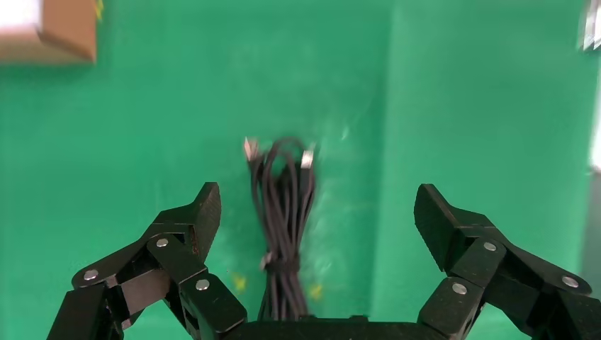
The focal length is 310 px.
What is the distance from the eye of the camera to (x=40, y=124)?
0.867 ft

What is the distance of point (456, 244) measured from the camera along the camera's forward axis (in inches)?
4.56

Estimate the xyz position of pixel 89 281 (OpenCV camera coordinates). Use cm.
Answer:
(-6.2, 3.1, 8.9)

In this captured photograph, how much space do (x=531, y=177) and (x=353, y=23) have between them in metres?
0.174

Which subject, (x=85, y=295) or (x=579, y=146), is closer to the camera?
(x=85, y=295)

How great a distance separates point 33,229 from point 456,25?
15.31 inches

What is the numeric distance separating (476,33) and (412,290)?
0.198 meters

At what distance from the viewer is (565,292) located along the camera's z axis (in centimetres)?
8.5

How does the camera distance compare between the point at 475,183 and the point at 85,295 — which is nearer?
the point at 85,295

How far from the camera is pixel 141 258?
103 millimetres

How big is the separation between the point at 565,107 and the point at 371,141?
0.138m

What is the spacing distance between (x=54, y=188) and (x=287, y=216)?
20.9 centimetres

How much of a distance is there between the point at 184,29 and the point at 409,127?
0.192 metres

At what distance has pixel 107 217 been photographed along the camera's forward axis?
26.3cm

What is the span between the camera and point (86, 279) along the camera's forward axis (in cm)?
9.0

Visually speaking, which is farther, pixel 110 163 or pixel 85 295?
pixel 110 163

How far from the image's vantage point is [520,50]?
0.218 metres

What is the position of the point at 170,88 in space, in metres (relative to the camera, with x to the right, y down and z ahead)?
(-0.106, -0.069, 0.248)

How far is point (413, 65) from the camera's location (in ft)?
0.742

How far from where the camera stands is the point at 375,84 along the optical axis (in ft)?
0.754

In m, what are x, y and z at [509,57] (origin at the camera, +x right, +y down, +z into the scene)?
(0.150, -0.083, 0.219)
